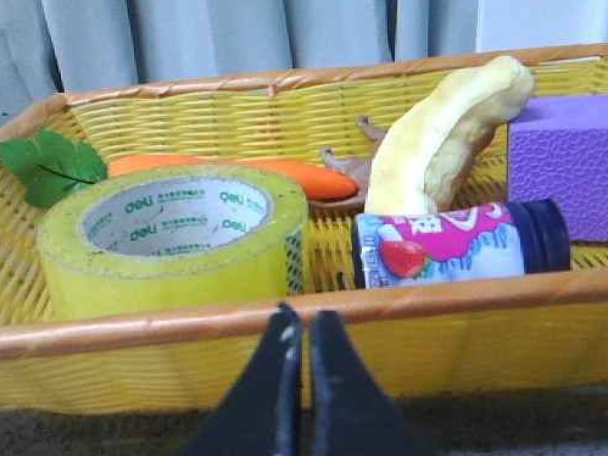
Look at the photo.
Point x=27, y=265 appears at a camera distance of 29.6 centimetres.
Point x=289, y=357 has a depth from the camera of 9.4 centimetres.
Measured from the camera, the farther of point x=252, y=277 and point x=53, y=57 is point x=53, y=57.
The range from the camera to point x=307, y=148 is 41.2 centimetres.
